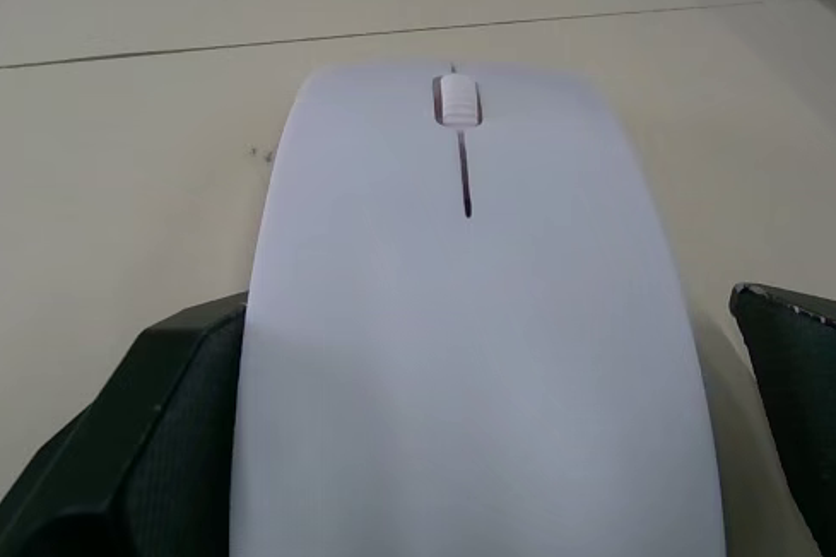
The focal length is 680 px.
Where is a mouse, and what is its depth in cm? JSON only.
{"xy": [474, 479], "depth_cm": 7.1}
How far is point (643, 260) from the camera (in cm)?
9.2
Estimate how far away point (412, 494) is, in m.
0.070
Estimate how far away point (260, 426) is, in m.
0.074
